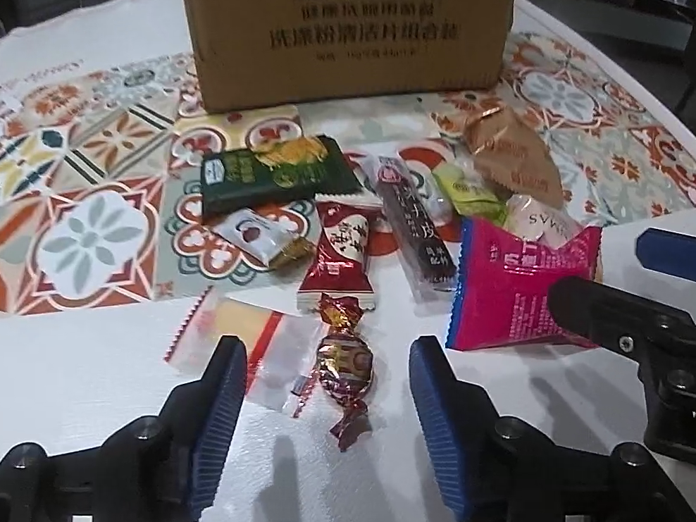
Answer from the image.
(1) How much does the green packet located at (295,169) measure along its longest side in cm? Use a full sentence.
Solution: At its longest, the green packet located at (295,169) measures roughly 8.5cm.
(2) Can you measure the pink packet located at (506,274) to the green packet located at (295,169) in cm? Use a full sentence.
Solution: The pink packet located at (506,274) and the green packet located at (295,169) are 12.9cm apart.
